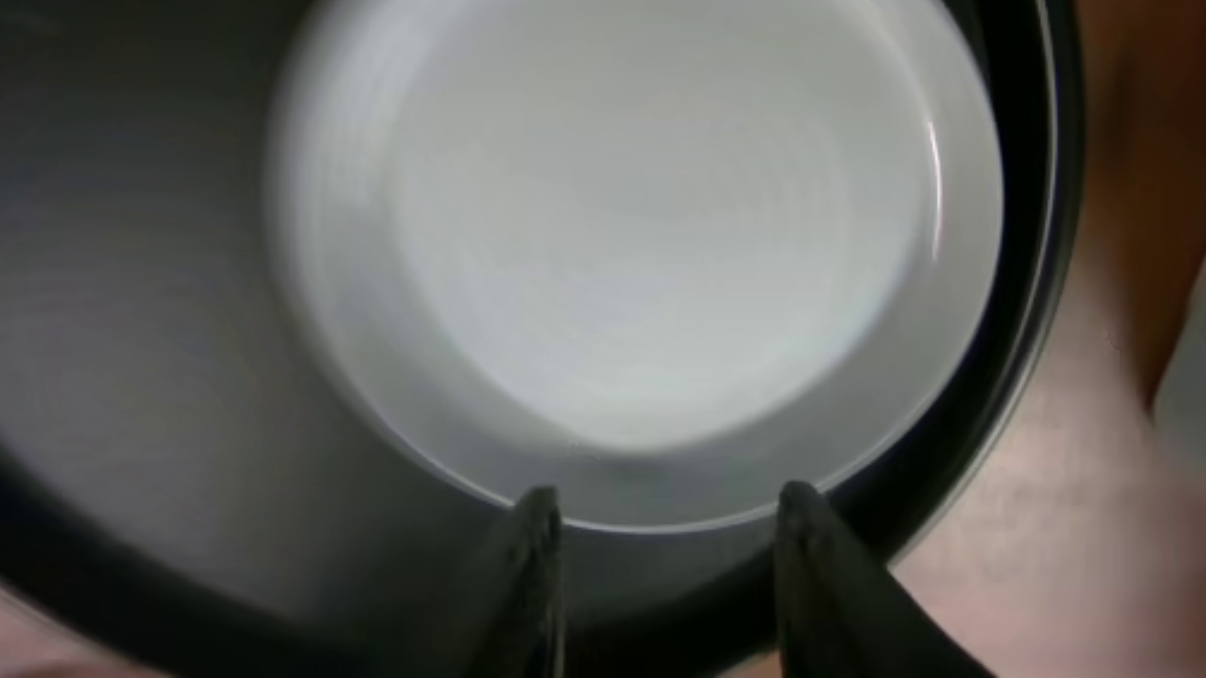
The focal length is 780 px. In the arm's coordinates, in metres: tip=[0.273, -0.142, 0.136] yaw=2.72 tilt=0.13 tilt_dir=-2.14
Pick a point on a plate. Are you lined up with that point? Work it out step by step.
Plate: pixel (626, 176)
Going straight down, the gripper lands at: (667, 210)
Offset right in the image ≈ -0.012 m
Offset up in the image ≈ 0.011 m
Image right, in the arm's axes = (cos(yaw), sin(yaw)) = (cos(2.72), sin(2.72)) = (-0.912, 0.409)
Image up, in the arm's axes = (-sin(yaw), cos(yaw)) = (-0.409, -0.912)
Move = offset right · image right + offset up · image up = -0.012 · (-0.912, 0.409) + 0.011 · (-0.409, -0.912) = (0.006, -0.015) m
New position = tip + move = (0.273, -0.142) + (0.006, -0.015) = (0.279, -0.157) m
Distance to move = √(0.006² + (-0.015)²) = 0.016 m
Lined up (within 0.02 m)? 0.016 < 0.02, so yes
